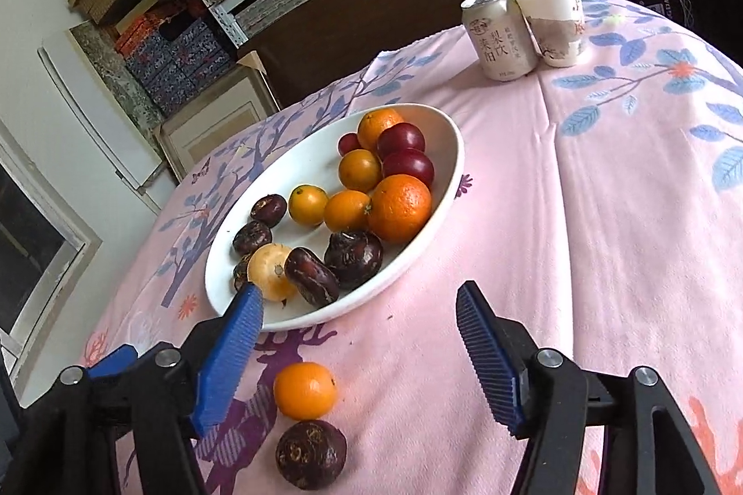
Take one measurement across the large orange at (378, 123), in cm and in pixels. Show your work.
Real size ≈ 4.4 cm
Endpoints: (360, 143), (392, 109)
Size in pixels = √((392 - 360)² + (143 - 109)²) = 47 px
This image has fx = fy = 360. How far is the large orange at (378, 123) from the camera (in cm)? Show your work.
Distance = focal length · real size / size in pixels = 360 · 4.4 / 47 = 33.7 cm
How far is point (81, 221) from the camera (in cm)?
108.6
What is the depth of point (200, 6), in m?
1.22
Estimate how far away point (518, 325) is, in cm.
8.6
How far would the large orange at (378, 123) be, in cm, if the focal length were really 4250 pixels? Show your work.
Distance = focal length · real size / size in pixels = 4250 · 4.4 / 47 = 397.9 cm
